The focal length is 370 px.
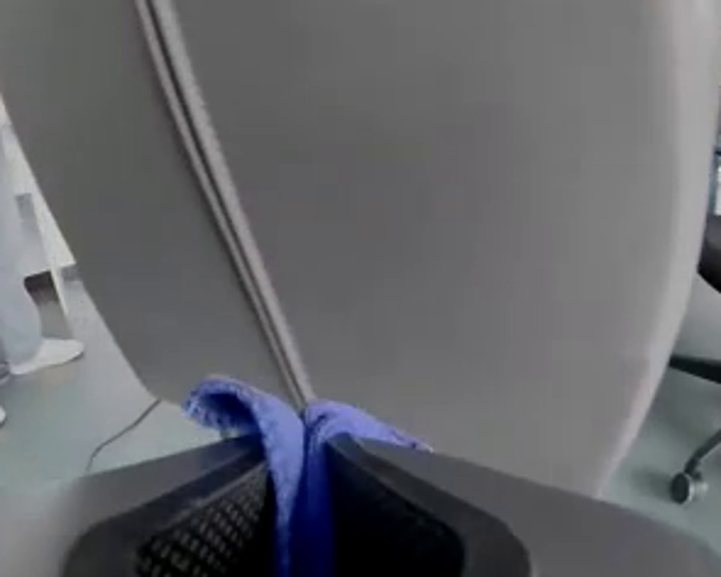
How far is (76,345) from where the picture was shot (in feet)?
3.907

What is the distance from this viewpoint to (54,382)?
3.292 ft

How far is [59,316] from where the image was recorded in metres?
1.441

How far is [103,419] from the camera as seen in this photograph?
884 millimetres

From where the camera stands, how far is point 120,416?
905 mm

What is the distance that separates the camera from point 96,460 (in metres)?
0.743
